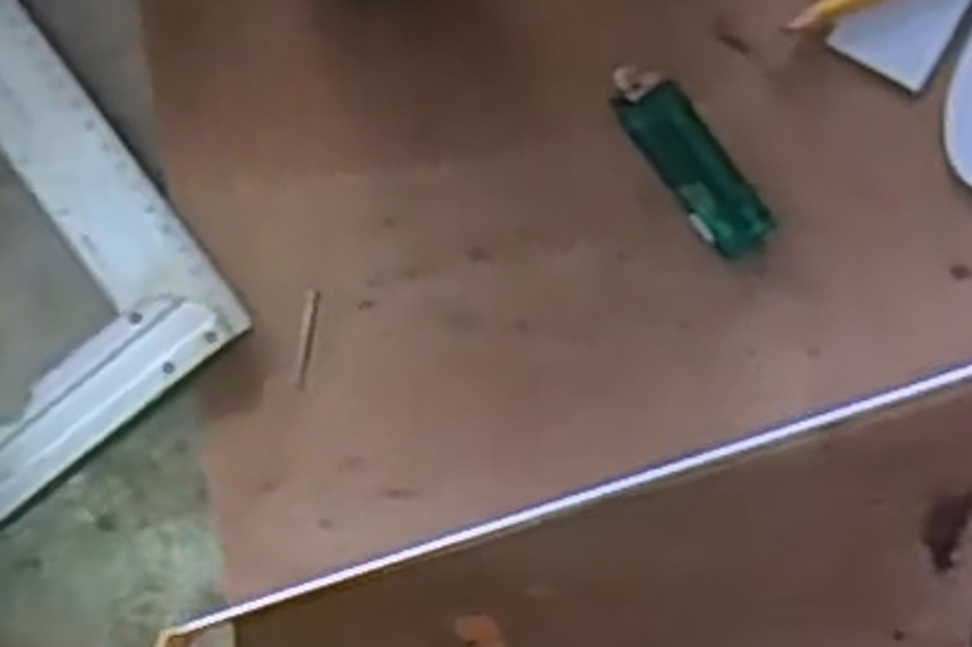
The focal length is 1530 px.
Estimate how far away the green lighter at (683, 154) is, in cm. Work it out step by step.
Edges: (622, 69), (756, 255)
True span: about 8.6 cm
Apparent span = sqrt((756 - 622)^2 + (255 - 69)^2) = 229 px
Distance from the camera = focal length * true span / apparent span = 1530 * 8.6 / 229 = 57.5 cm
